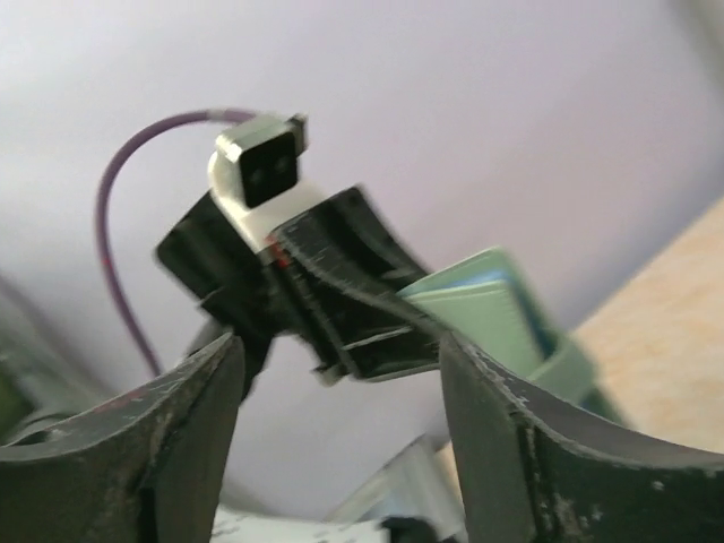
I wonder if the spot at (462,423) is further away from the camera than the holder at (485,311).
no

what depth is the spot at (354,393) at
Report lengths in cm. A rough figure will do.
around 80 cm

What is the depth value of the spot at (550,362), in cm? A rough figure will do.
around 20 cm

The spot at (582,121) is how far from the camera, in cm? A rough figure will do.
around 73 cm

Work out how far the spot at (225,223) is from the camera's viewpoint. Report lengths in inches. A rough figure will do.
around 13 in

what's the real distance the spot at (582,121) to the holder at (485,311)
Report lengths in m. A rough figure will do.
around 0.63 m

